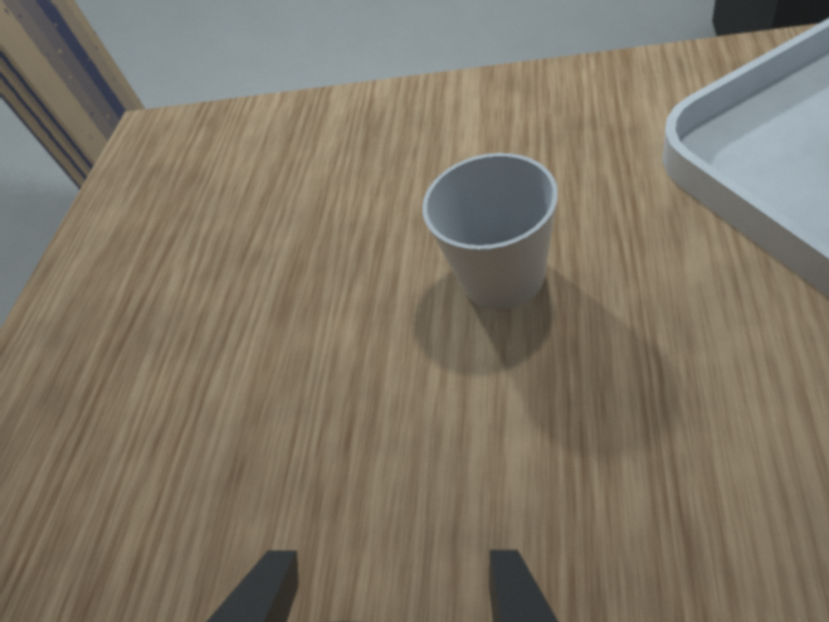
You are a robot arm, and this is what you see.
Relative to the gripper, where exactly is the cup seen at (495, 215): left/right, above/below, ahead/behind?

right 5.2 cm, then up 6.6 cm, then forward 35.7 cm

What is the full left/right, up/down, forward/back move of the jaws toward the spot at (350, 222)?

left 6.6 cm, then up 5.9 cm, then forward 43.2 cm

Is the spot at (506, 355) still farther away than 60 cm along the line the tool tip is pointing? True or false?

false

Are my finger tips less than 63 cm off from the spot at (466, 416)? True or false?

true

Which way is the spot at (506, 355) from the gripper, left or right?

right

